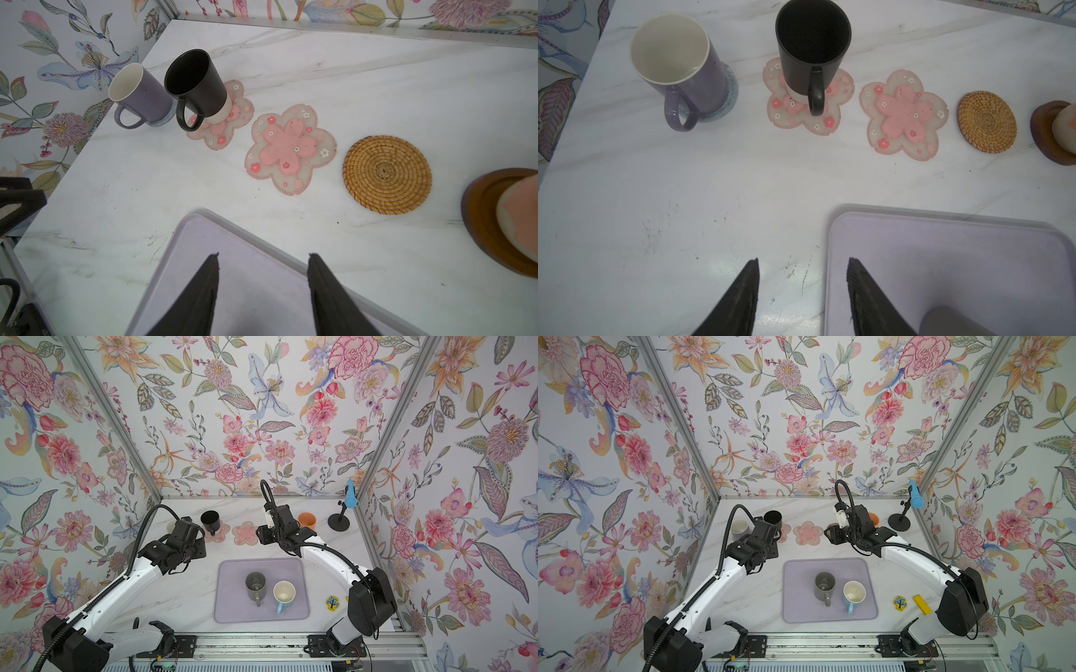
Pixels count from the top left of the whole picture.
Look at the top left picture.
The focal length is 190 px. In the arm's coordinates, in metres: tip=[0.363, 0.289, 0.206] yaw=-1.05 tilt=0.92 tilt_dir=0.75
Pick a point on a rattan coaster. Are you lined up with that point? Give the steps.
Rattan coaster: pixel (386, 174)
Going straight down, the gripper lands at: (302, 258)
Gap right in the image ≈ 0.124 m
Gap up in the image ≈ 0.100 m
Image right, in the arm's axes = (cos(yaw), sin(yaw)) = (cos(-1.05), sin(-1.05)) = (0.498, -0.867)
Image up, in the arm's axes = (-sin(yaw), cos(yaw)) = (0.867, 0.498)
Move = gap right × image right + gap up × image up = 0.124 × (0.498, -0.867) + 0.100 × (0.867, 0.498) = (0.148, -0.058) m
New position = tip + move = (0.363, 0.289) + (0.148, -0.058) = (0.511, 0.231) m
Distance to move = √(0.148² + (-0.058)²) = 0.159 m
Lined up (within 0.02 m)? 0.159 ≥ 0.02, so no
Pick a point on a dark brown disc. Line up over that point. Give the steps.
Dark brown disc: pixel (484, 221)
Going straight down, the gripper lands at: (302, 258)
Gap right in the image ≈ 0.205 m
Gap up in the image ≈ 0.037 m
Image right, in the arm's axes = (cos(yaw), sin(yaw)) = (cos(-1.05), sin(-1.05)) = (0.498, -0.867)
Image up, in the arm's axes = (-sin(yaw), cos(yaw)) = (0.867, 0.498)
Move = gap right × image right + gap up × image up = 0.205 × (0.498, -0.867) + 0.037 × (0.867, 0.498) = (0.134, -0.159) m
New position = tip + move = (0.363, 0.289) + (0.134, -0.159) = (0.497, 0.130) m
Distance to move = √(0.134² + (-0.159)²) = 0.208 m
Lined up already (within 0.02 m)? 0.208 ≥ 0.02, so no
